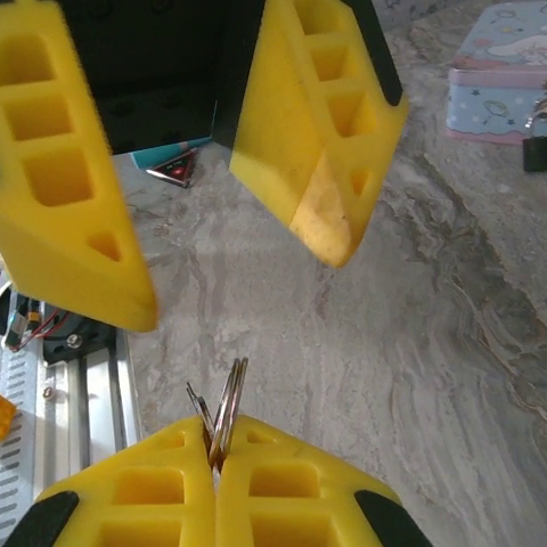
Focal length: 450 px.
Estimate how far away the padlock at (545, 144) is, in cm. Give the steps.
Real span: about 5.4 cm
Opposite edges: (545, 106), (545, 170)
Span in pixels = 170 - 106 = 64 px
Depth = focal length * real span / span in pixels = 450 * 5.4 / 64 = 38.0 cm
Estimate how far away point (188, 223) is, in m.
0.487
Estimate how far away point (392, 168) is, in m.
0.451
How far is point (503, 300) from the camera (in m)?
0.326
